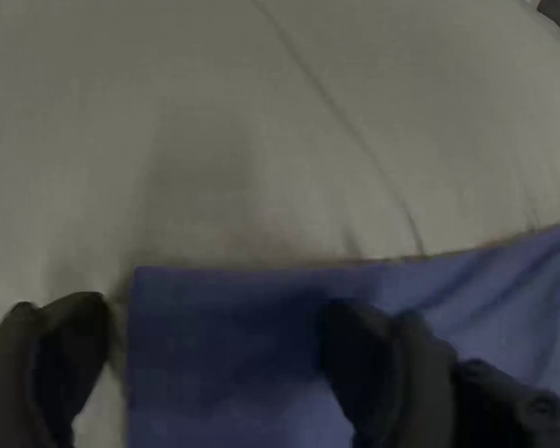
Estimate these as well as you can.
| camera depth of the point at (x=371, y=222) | 0.14 metres. |
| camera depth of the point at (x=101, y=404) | 0.09 metres. |
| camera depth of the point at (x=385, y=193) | 0.14 metres. |
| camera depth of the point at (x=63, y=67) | 0.14 metres. |
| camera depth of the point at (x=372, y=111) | 0.16 metres. |
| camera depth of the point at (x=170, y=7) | 0.18 metres. |
